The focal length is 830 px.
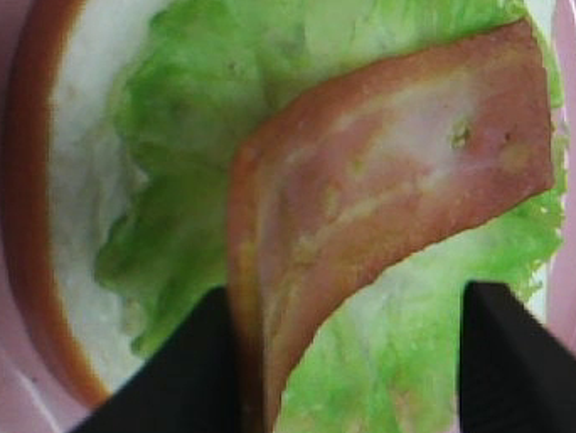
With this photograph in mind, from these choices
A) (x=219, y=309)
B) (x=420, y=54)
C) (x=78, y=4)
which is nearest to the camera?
(x=219, y=309)

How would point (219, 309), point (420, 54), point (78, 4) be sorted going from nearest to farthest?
point (219, 309), point (78, 4), point (420, 54)

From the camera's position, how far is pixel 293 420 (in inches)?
6.73

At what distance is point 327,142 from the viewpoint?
149mm

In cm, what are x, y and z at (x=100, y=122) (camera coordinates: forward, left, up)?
(14.3, 3.2, 1.6)

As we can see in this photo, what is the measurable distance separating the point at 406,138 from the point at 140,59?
0.177ft

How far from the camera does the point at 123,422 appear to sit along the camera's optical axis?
3.38 inches

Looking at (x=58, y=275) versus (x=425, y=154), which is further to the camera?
(x=425, y=154)

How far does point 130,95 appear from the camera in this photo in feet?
0.473

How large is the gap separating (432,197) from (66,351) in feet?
0.244

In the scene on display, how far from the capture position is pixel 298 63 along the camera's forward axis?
157 mm

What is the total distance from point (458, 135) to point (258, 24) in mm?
50

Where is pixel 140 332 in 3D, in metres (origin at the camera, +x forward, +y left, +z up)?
(0.150, 0.025, -0.020)

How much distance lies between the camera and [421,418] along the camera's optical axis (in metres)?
0.189

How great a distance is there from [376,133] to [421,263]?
39 mm

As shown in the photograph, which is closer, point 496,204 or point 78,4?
point 78,4

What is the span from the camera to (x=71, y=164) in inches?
5.57

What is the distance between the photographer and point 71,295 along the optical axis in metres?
0.146

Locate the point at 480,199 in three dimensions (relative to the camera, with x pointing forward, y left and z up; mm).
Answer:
(180, -42, 4)

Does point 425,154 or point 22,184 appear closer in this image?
point 22,184

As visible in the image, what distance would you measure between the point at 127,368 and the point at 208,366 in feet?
0.200

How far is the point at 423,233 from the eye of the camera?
0.168 m

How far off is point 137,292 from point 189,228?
1.4 centimetres
